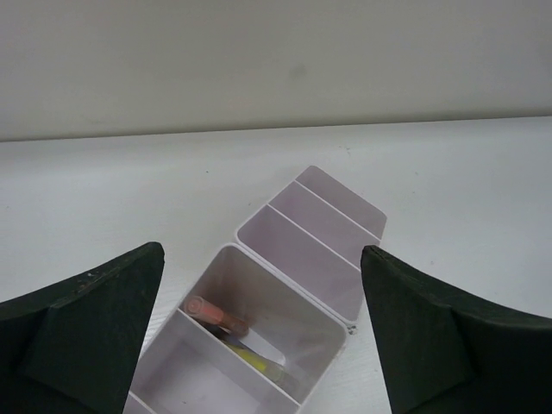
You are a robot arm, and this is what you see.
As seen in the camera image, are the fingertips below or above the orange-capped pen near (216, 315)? above
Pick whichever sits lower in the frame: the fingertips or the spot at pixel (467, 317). the spot at pixel (467, 317)
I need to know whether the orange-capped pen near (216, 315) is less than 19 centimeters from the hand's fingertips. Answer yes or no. yes
